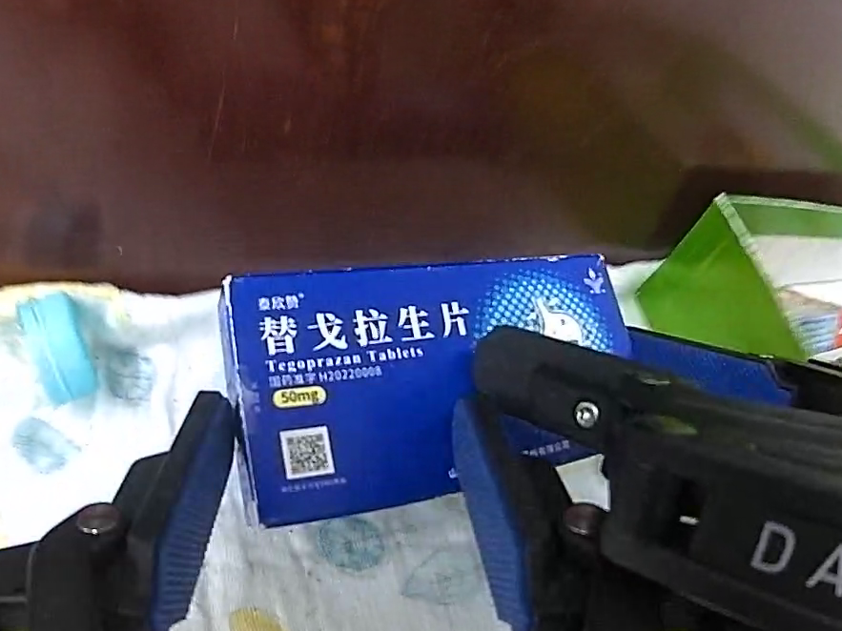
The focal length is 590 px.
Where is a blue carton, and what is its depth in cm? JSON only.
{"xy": [348, 369], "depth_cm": 11.4}
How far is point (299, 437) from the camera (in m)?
0.11
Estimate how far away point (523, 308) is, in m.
0.13
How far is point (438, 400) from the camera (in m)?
0.12
